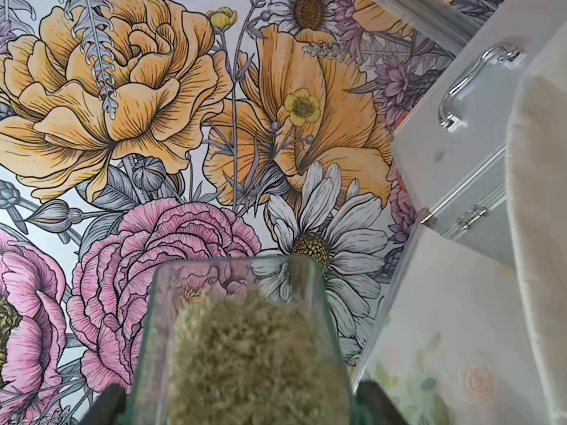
The estimated depth of the point at (x=462, y=421) from the camera is 52.6cm.
The point at (x=178, y=0) has a depth from the camera of 54.4cm.
The distance between the lens and the point at (x=391, y=356) is 65.4cm.
In camera coordinates, the point at (x=429, y=221) has a depth of 45.8cm.
The z-distance from the camera to the point at (x=19, y=410) is 58.8cm.
The point at (x=391, y=356) and the point at (x=555, y=288) sit about 49.9cm from each other.
Of the two, the point at (x=555, y=288) and the point at (x=148, y=16), the farther is the point at (x=148, y=16).
